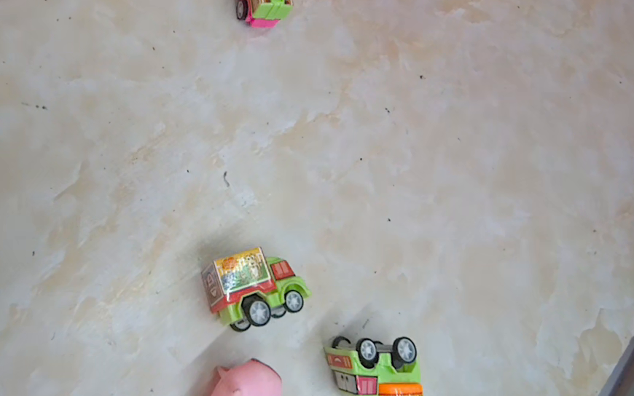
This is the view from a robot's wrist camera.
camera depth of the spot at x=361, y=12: 38.5 centimeters
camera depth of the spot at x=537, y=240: 40.1 centimeters
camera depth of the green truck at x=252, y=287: 26.2 centimeters
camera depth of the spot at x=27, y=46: 25.7 centimeters
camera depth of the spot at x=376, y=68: 37.7 centimeters
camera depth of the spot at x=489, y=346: 35.7 centimeters
